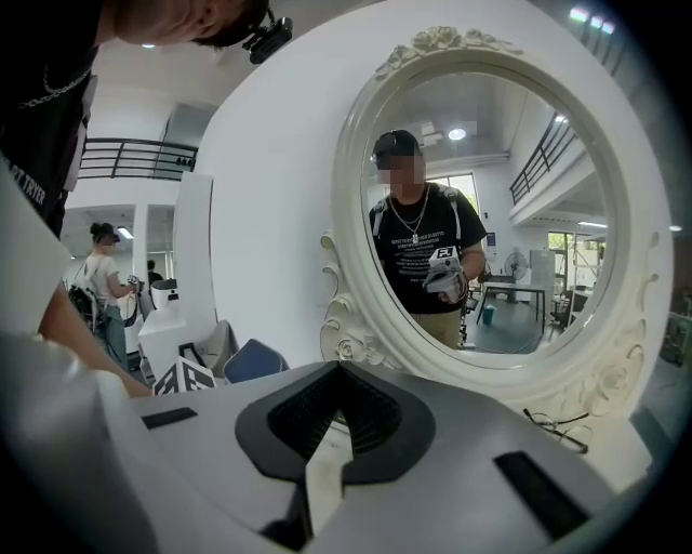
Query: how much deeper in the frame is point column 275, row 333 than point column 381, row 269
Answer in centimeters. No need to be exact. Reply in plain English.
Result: The offset in depth of point column 275, row 333 relative to point column 381, row 269 is 27 cm.
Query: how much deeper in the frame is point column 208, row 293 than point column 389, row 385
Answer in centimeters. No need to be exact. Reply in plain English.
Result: The offset in depth of point column 208, row 293 relative to point column 389, row 385 is 95 cm.
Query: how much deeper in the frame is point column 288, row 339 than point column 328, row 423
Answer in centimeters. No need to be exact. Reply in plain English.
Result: The offset in depth of point column 288, row 339 relative to point column 328, row 423 is 42 cm.
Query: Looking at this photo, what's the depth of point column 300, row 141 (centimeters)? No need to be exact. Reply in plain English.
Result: From where the picture was taken, point column 300, row 141 is about 38 cm away.
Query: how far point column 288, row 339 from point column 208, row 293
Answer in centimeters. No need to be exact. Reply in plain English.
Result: In the real scene, point column 288, row 339 and point column 208, row 293 are separated by 98 cm, point to point.
